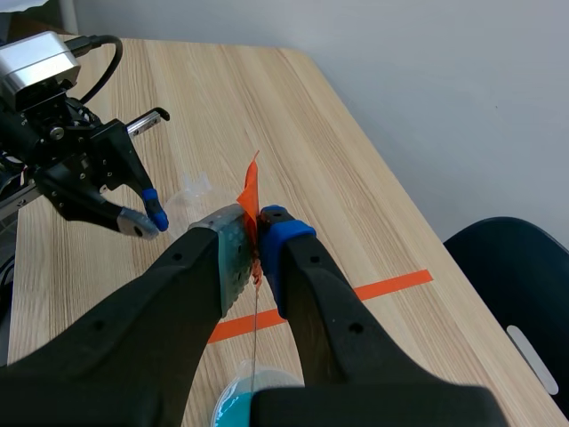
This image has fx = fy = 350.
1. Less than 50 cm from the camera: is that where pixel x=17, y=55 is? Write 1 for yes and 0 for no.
1
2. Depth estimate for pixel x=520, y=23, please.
72 cm
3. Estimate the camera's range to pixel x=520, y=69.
78 cm
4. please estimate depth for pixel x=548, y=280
53 cm
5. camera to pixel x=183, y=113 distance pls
63 cm
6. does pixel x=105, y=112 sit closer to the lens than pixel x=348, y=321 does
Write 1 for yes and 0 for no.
0
